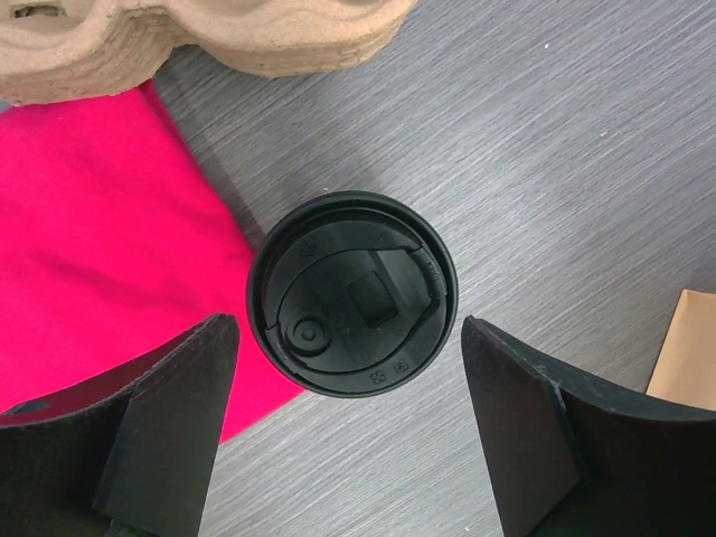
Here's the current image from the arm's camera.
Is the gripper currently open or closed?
The gripper is open.
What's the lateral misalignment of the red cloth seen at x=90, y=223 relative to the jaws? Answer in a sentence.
It's 14.0 centimeters left.
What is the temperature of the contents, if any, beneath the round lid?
The photo cannot show this.
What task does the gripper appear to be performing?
Possibly preparing to grasp the lidded cup.
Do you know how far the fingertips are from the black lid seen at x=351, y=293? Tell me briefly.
About 2.1 centimeters from the black lid seen at x=351, y=293.
